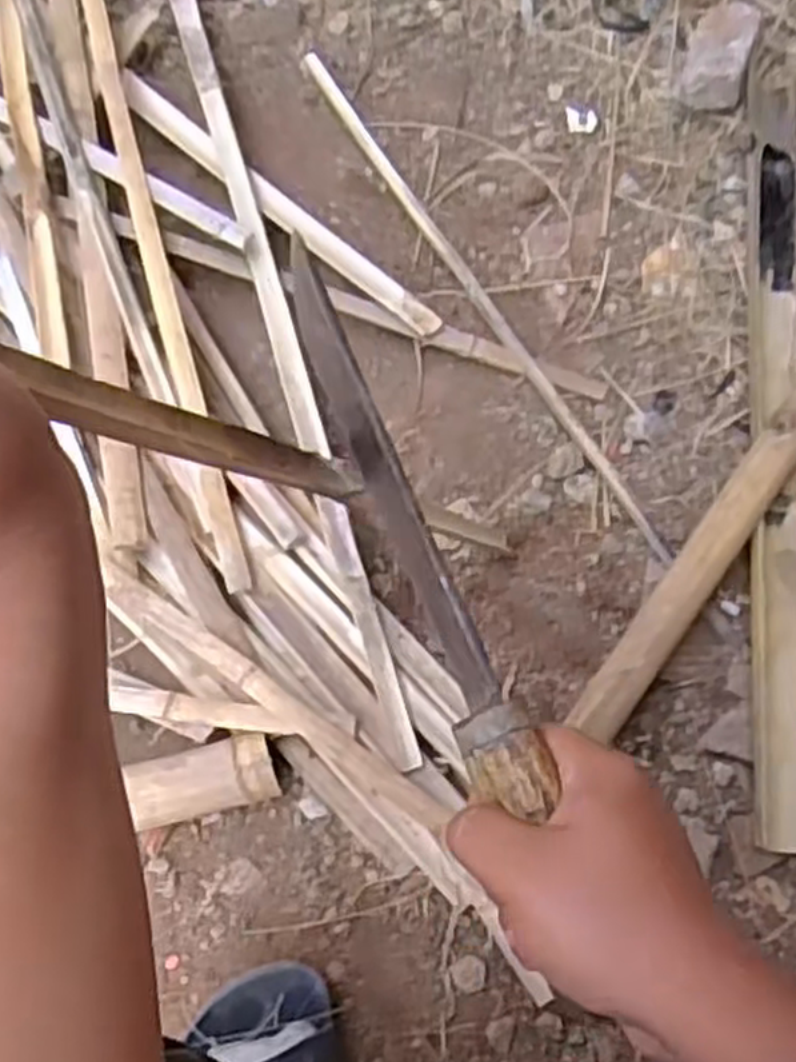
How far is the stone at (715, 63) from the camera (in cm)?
95.5
